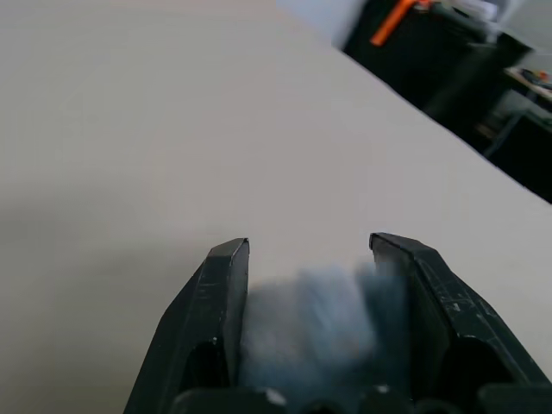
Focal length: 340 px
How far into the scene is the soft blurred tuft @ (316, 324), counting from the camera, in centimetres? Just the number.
7.6

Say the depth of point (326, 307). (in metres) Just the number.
0.077

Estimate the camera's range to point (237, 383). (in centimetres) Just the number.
7.1

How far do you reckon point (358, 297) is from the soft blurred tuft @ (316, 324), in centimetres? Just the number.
1.3

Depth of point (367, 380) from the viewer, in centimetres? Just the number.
7.0

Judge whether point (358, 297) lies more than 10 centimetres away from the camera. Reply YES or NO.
NO

